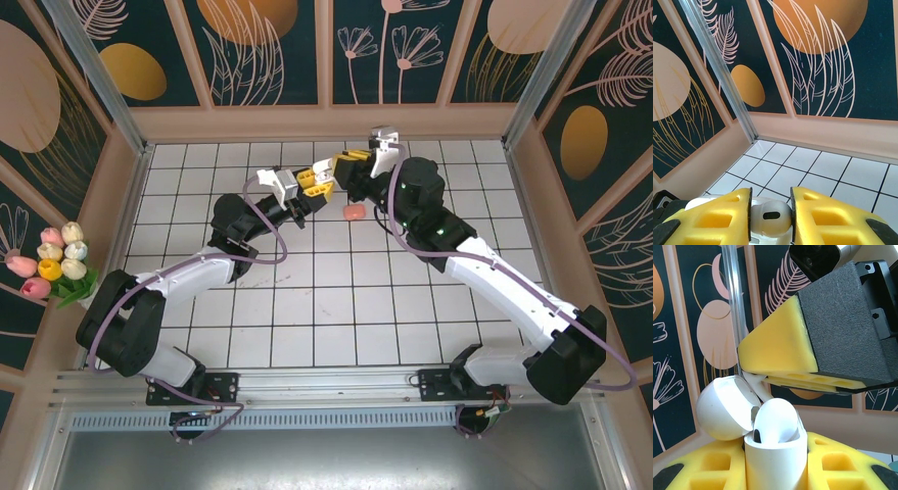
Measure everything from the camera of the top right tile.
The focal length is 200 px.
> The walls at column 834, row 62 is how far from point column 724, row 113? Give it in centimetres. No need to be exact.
Roughly 49 cm in a straight line.
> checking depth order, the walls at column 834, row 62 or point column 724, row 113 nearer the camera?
Pretty sure it's the walls at column 834, row 62.
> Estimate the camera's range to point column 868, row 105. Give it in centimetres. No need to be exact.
Maybe 53 cm.
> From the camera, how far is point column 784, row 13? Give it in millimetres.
Somewhere near 514 mm.
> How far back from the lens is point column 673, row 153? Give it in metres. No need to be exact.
The depth is 0.68 m.
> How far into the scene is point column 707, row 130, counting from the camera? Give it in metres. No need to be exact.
It's 0.78 m away.
